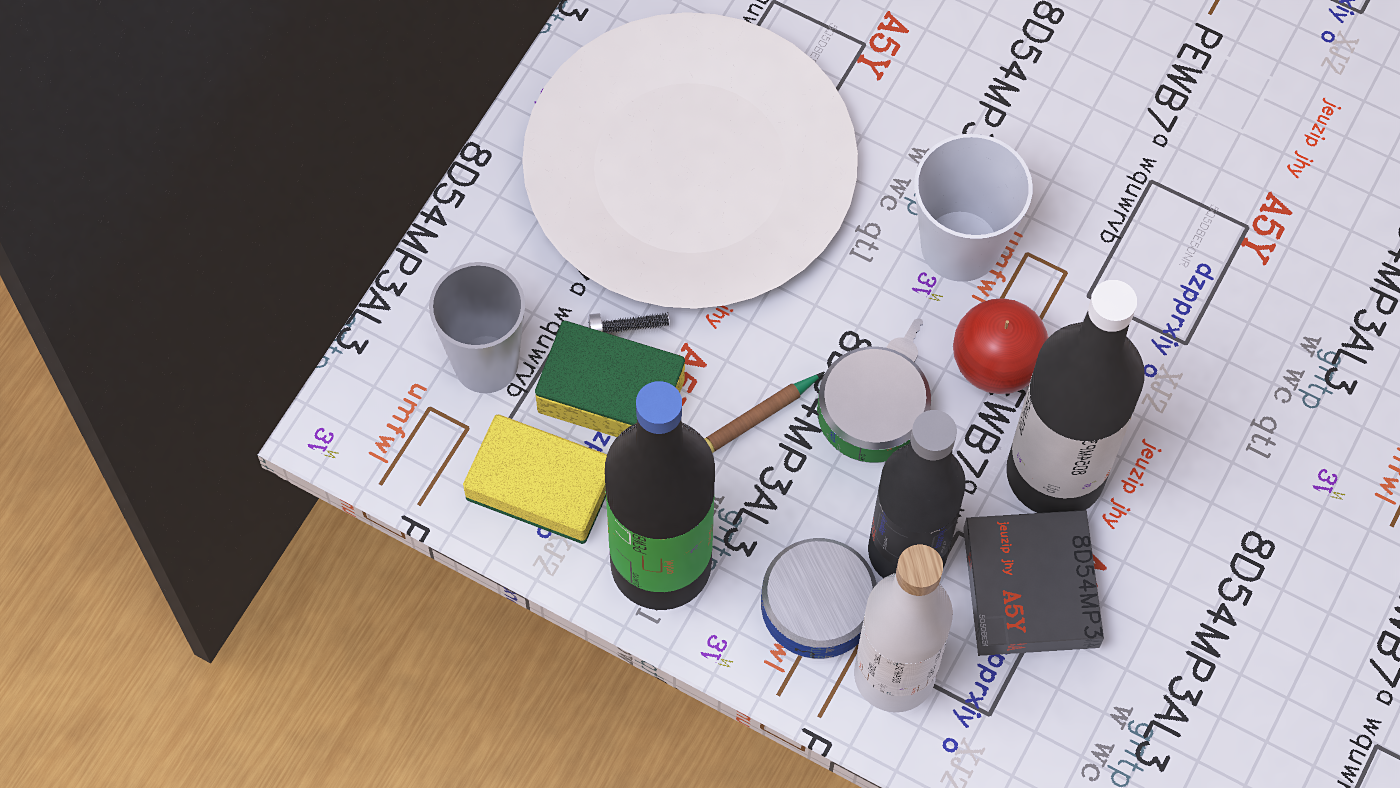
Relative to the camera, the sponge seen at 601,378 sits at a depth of 2.1 metres.
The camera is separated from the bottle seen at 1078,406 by 1.9 metres.
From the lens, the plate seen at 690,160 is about 2.2 metres away.
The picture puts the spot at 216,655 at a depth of 2.8 metres.
